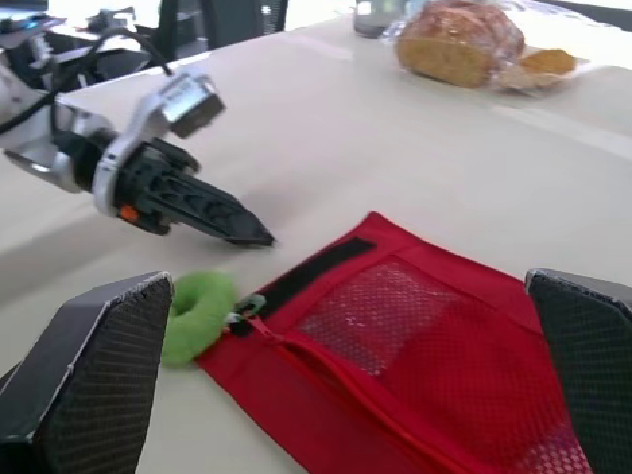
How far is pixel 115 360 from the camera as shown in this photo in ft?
0.236

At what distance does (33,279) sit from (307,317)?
20.8cm

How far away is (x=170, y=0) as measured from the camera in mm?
1287

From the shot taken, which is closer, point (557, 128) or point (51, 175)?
point (51, 175)

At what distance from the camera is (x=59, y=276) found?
0.372 meters

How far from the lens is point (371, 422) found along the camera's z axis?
0.259 m

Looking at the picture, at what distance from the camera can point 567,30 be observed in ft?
2.437

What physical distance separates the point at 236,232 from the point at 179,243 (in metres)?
0.057

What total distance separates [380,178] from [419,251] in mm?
112

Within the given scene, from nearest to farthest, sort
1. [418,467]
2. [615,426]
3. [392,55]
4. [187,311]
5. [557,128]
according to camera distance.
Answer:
[615,426] < [418,467] < [187,311] < [557,128] < [392,55]

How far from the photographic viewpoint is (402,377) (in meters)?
0.281

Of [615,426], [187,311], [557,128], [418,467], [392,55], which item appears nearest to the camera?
[615,426]

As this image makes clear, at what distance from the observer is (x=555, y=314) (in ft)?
0.312

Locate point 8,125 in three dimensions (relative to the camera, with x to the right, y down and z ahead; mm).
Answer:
(-208, -75, 347)

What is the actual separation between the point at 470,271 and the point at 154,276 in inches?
11.17

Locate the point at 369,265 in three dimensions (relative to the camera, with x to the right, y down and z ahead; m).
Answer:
(0.036, 0.020, 0.356)

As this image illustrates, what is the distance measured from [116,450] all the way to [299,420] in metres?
0.203

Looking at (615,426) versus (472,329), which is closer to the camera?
(615,426)

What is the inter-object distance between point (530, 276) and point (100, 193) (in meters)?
0.313

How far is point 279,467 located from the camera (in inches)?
9.74

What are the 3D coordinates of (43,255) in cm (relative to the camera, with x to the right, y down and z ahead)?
(-20.9, 1.4, 39.2)

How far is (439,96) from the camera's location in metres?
0.607

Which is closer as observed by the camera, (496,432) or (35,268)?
(496,432)
